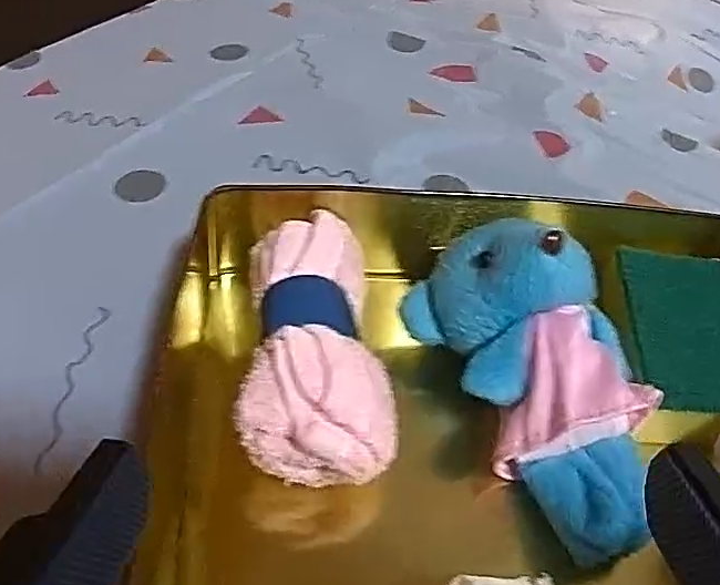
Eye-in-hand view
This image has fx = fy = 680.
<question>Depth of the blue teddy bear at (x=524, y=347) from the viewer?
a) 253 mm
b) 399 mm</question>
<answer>a</answer>
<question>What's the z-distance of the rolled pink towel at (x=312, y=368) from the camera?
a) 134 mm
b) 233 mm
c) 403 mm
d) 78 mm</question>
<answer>b</answer>
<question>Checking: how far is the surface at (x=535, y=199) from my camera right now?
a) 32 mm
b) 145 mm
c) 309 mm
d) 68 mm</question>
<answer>c</answer>
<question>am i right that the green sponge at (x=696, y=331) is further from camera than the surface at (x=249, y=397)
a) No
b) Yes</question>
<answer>b</answer>
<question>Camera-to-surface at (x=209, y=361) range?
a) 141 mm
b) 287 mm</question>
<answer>b</answer>
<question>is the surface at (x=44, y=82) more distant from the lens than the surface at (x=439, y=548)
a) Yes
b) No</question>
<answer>a</answer>
